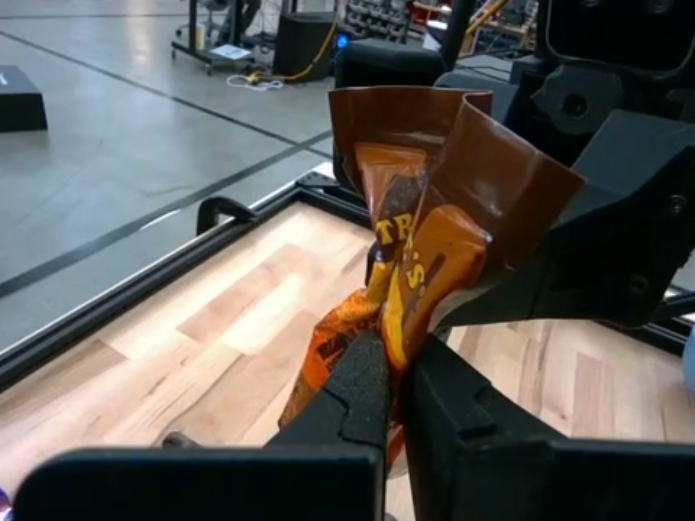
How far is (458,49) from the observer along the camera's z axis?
1.09 meters

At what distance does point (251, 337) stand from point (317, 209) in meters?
0.31

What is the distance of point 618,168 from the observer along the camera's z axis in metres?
0.12

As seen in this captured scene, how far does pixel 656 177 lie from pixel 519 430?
8.6 cm

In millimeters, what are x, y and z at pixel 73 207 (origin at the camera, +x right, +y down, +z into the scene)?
(-1282, -247, 2161)

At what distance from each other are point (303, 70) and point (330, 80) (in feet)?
1.14

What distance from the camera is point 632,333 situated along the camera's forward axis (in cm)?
61.6

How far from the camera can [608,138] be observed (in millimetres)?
123

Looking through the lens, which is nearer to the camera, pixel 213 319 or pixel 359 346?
pixel 359 346

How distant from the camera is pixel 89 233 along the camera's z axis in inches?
79.37

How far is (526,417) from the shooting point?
0.213 ft

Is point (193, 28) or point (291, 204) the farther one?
point (193, 28)

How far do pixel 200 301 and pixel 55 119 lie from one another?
3074 mm

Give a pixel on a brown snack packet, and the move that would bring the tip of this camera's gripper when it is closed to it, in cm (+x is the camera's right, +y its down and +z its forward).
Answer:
(417, 246), offset (0.5, -2.3, -1.4)

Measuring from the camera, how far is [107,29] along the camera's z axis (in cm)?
486.8

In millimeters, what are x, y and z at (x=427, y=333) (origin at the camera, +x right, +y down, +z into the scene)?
(15, 14, 90)

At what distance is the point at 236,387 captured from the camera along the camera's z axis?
427 mm

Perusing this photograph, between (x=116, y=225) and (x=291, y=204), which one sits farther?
(x=116, y=225)
